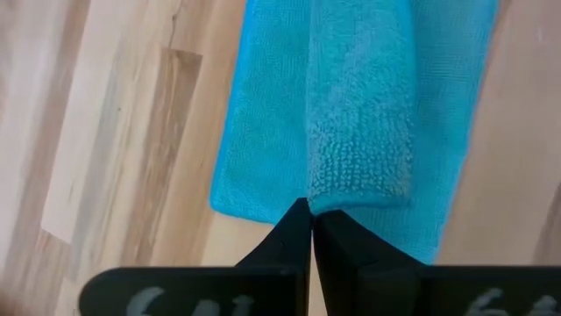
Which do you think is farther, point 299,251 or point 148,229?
point 148,229

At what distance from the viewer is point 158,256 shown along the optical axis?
21.7 cm

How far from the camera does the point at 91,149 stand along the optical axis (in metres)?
0.243

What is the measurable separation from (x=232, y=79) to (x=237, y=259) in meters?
0.124

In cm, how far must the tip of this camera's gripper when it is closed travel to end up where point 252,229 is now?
9.1

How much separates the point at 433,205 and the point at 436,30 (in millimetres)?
93

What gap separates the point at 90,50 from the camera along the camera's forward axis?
246 millimetres

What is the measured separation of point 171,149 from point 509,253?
0.219 metres

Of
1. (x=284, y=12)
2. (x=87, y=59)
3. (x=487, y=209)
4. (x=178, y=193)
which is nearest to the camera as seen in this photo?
(x=487, y=209)

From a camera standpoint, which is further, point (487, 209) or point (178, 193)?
point (178, 193)

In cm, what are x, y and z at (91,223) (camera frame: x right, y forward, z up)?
(-16.4, 24.1, -5.3)

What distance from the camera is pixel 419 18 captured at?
150mm

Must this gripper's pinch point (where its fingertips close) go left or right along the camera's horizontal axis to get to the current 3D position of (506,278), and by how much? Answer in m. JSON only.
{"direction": "right", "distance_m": 0.017}

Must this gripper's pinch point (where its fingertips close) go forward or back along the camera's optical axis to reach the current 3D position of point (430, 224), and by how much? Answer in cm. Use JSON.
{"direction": "forward", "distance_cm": 3.9}

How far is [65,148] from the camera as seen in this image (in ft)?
0.835

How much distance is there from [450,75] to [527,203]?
0.244ft

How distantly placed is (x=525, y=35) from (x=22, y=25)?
40.9 centimetres

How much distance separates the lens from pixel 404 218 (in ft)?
0.484

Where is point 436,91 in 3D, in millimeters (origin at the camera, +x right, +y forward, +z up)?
(81, 149, 37)

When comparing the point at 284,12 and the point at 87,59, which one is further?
the point at 87,59

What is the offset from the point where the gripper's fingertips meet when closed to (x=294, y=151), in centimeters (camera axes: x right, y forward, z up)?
(-0.3, 6.7, 2.5)

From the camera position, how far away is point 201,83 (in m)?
0.207

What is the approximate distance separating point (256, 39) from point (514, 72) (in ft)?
0.476

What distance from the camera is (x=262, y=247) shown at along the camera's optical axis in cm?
6.7

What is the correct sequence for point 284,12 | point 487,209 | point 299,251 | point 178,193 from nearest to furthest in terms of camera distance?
point 299,251
point 487,209
point 284,12
point 178,193

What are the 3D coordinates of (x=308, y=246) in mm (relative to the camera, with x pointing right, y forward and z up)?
(6, 68, -20)

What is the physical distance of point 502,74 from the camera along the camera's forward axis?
0.474ft
